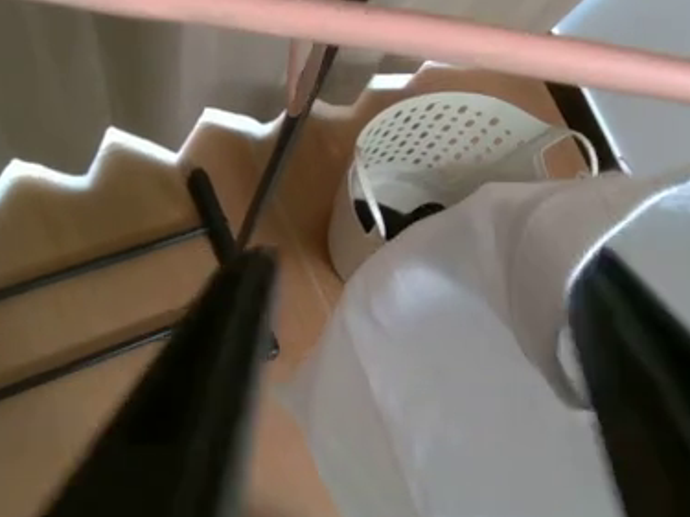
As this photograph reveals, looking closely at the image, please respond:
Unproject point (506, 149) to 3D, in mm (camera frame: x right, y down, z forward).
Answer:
(307, -205, 1134)

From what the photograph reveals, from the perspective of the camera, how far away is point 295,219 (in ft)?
4.087

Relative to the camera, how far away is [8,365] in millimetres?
1050

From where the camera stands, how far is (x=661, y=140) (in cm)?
154.2

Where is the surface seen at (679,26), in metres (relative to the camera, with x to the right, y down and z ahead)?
(0.786, -0.545, 1.394)

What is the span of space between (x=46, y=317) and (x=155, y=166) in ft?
1.178

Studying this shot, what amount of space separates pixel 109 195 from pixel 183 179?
144 mm

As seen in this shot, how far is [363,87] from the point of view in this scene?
1.294 meters

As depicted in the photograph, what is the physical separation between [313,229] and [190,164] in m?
0.276

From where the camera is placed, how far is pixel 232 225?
3.973 feet

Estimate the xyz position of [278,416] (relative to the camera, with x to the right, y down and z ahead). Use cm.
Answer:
(-12.5, 30.1, 113.6)

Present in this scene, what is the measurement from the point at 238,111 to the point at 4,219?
469 millimetres

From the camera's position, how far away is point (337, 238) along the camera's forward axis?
111.5 cm

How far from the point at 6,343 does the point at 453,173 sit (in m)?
0.890

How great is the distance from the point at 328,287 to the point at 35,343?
0.538 m

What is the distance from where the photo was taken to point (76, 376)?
107.4cm

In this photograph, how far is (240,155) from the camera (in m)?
1.254

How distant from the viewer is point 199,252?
1203mm
